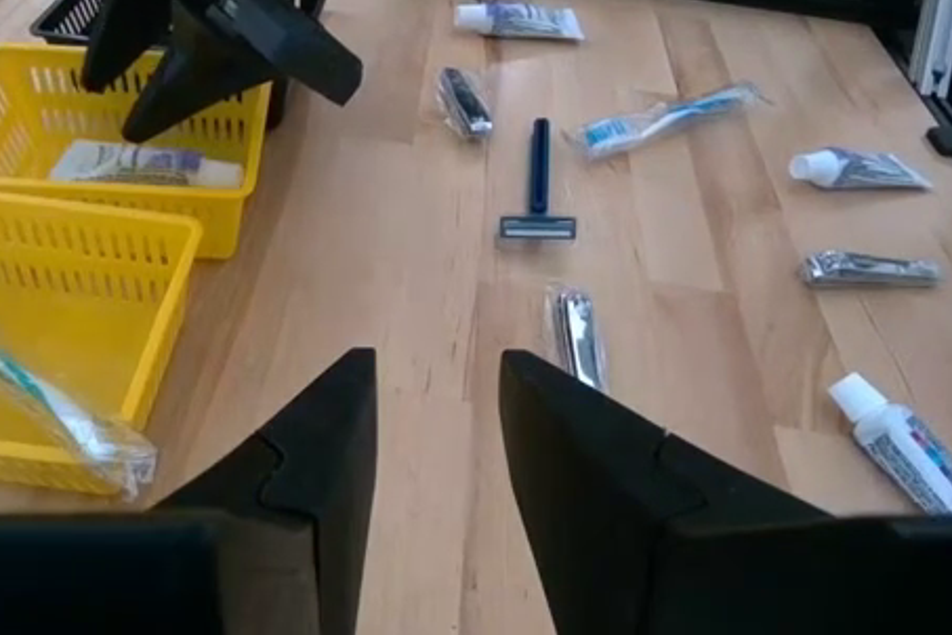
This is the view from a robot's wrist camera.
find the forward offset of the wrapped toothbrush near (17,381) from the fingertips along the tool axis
11.3cm
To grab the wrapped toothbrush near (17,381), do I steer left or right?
Left
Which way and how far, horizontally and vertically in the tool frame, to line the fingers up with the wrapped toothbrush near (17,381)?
13.8cm left; 6.4cm down
